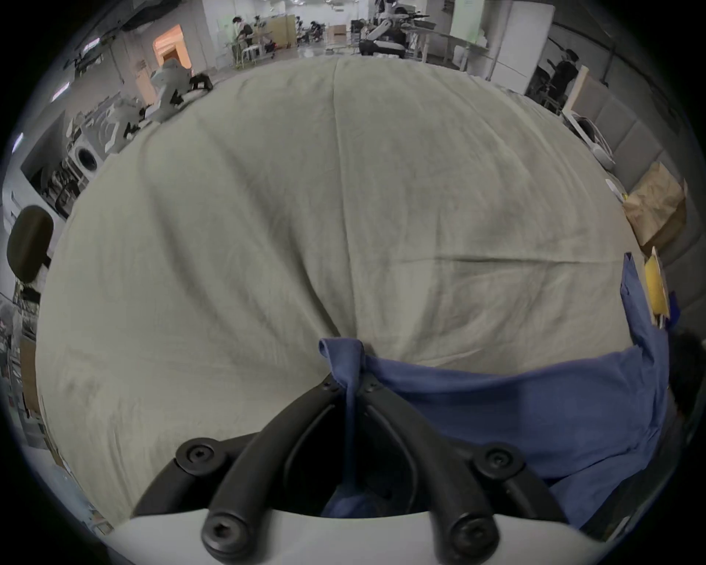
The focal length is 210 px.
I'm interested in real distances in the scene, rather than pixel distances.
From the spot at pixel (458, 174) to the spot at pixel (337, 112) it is 14.5 centimetres.
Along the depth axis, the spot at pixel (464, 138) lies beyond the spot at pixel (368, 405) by 9.2 centimetres.
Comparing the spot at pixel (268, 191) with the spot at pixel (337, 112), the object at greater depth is the spot at pixel (337, 112).
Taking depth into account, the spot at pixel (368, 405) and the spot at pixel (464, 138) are 25.0 centimetres apart.
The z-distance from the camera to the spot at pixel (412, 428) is 5.9 centimetres.
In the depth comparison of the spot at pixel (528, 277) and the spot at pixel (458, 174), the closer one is the spot at pixel (528, 277).
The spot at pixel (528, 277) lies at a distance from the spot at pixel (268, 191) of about 18.8 centimetres.
